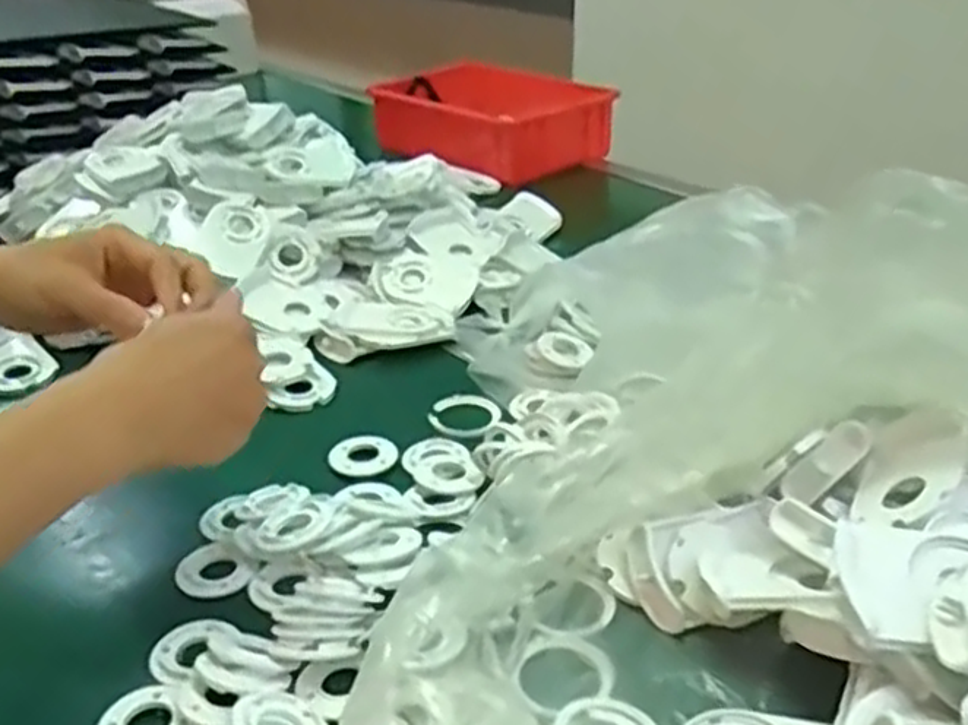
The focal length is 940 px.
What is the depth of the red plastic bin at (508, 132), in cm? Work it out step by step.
Endpoints: (371, 99), (610, 147)
Physical size ≈ 32.2 cm
Size in the image = sqrt((610 - 371)^2 + (147 - 99)^2) = 244 px
Depth = focal length * physical size / size in the image = 940 * 32.2 / 244 = 124.0 cm
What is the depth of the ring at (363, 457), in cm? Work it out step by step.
Endpoints: (327, 461), (398, 452)
Physical size ≈ 4.8 cm
Size in the image = sqrt((398 - 327)^2 + (461 - 452)^2) = 72 px
Depth = focal length * physical size / size in the image = 940 * 4.8 / 72 = 62.7 cm
